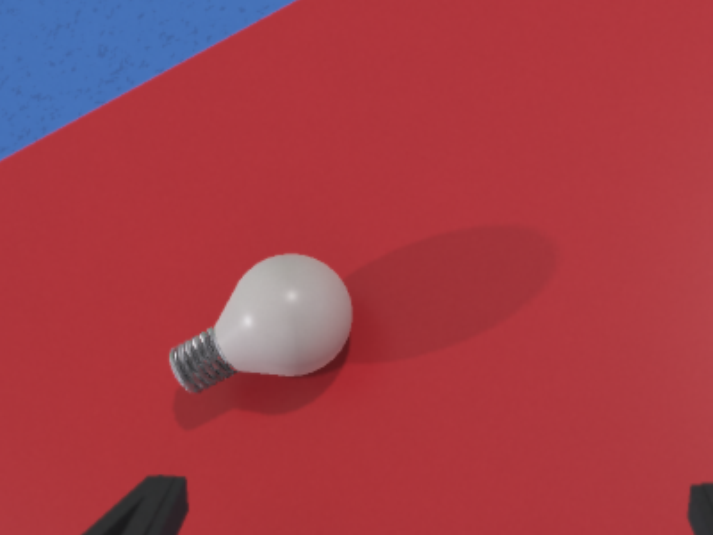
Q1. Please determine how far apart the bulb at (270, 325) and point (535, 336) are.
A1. Around 6.5 centimetres

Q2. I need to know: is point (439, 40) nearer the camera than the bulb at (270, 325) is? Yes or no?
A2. No

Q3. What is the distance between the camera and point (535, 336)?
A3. Around 24.3 centimetres

